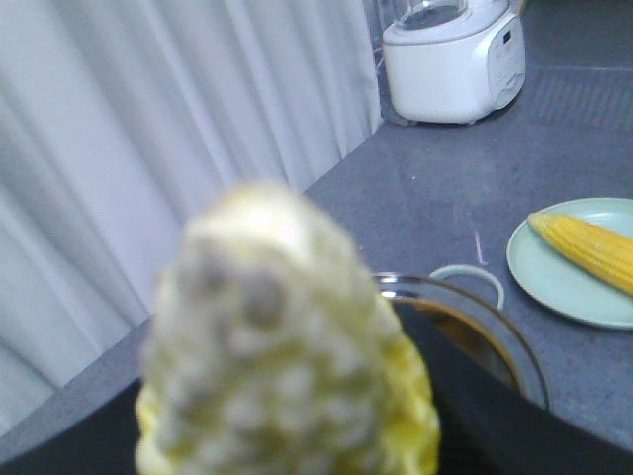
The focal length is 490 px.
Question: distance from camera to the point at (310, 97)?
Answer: 829 millimeters

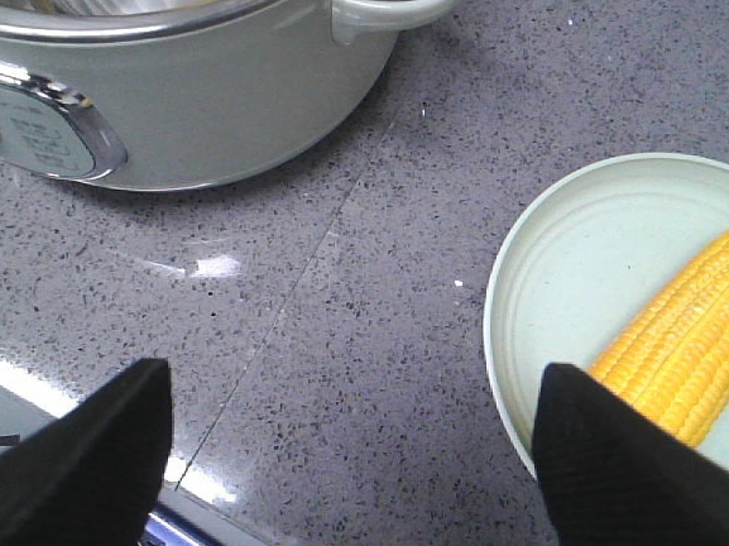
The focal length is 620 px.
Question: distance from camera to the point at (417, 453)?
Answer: 297 millimeters

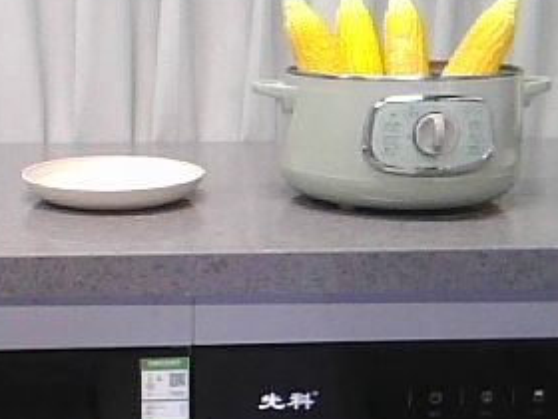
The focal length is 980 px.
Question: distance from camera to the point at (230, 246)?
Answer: 837 millimeters

